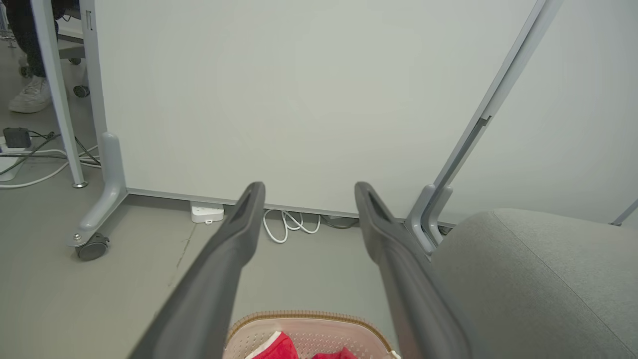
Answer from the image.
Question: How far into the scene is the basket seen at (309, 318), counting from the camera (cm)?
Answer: about 42.7 cm

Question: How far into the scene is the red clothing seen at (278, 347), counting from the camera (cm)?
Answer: about 41.0 cm

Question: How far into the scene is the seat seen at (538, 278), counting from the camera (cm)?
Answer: about 41.8 cm

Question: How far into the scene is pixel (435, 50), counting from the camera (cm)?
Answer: about 59.2 cm

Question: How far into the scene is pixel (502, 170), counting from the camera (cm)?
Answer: about 84.1 cm

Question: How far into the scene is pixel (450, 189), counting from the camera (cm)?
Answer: about 85.2 cm

